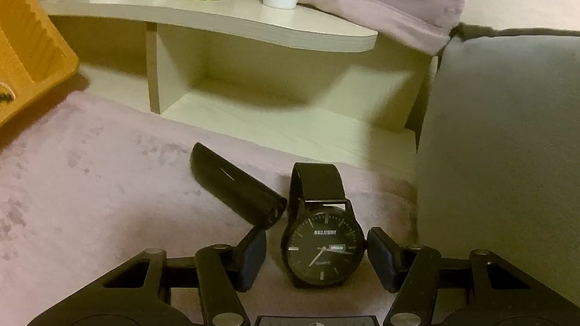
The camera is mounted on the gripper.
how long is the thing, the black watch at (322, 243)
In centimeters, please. 6.7 centimeters.
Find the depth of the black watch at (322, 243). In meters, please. 0.145 meters.
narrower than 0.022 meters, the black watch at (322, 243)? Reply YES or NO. NO.
